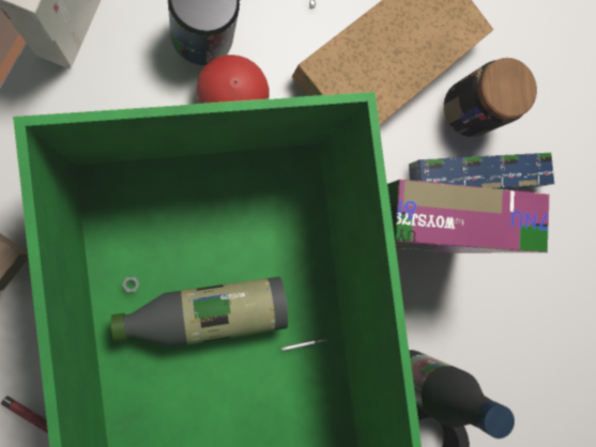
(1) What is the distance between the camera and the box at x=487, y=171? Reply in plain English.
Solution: 756 millimetres or so.
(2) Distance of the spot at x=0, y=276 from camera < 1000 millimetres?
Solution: Yes.
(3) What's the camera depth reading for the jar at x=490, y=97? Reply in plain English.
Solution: The camera is 683 millimetres from the jar at x=490, y=97.
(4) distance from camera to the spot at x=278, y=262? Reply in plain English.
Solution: Looks like 740 millimetres.
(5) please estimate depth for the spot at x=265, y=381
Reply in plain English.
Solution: About 730 millimetres from the camera.
